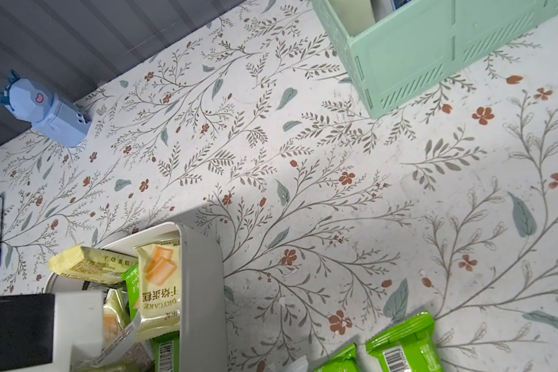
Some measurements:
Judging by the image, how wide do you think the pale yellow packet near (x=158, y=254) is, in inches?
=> 1.4
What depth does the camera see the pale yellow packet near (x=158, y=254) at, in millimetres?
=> 293
